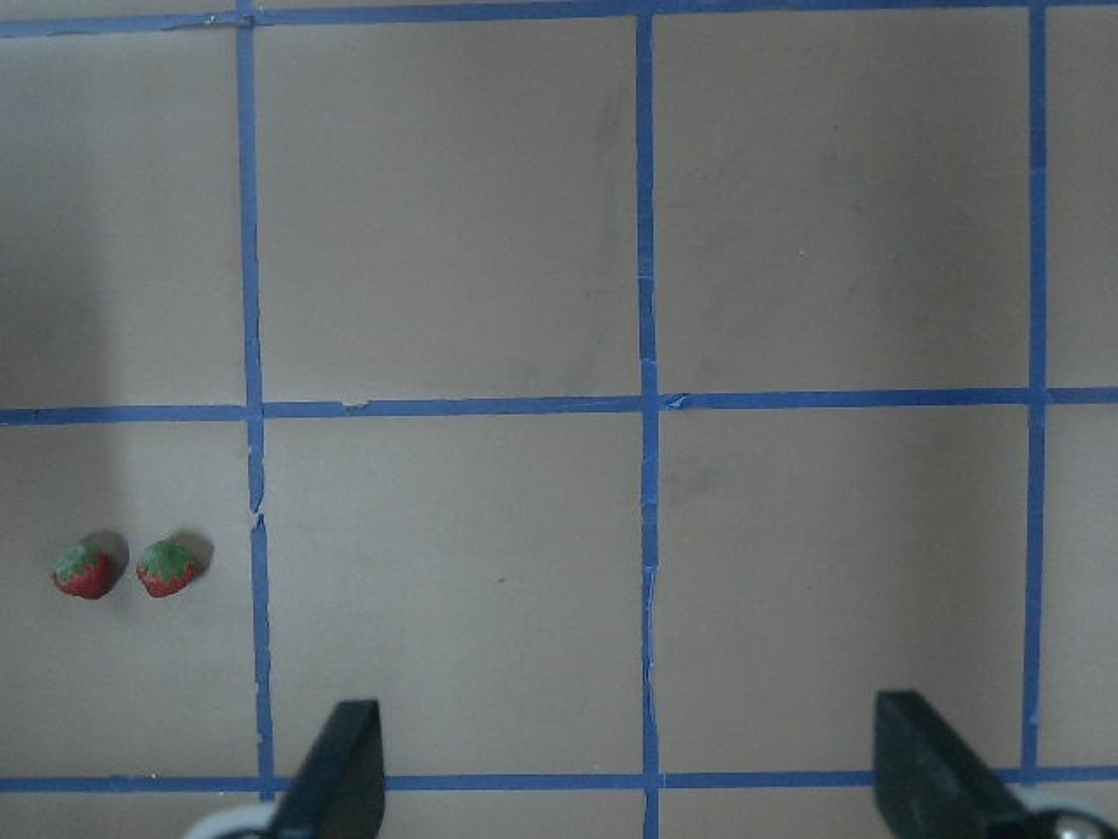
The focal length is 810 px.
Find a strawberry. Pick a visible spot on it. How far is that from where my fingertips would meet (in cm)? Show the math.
Where the fingertips would meet: pixel (623, 714), depth ≈ 16.0 cm
Strawberry: pixel (168, 567), depth ≈ 48.1 cm
Ahead = object depth - fingertip depth = 48.1 - 16.0 = 32.1 cm
Right of the fingertips ≈ -24.6 cm
Down from the fingertips ≈ 2.8 cm
Total distance = sqrt(ahead^2 + right^2 + down^2) = sqrt(32.1^2 + (-24.6)^2 + 2.8^2) = 40.5 cm
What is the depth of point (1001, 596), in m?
0.50
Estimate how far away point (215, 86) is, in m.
0.49
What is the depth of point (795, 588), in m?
0.51
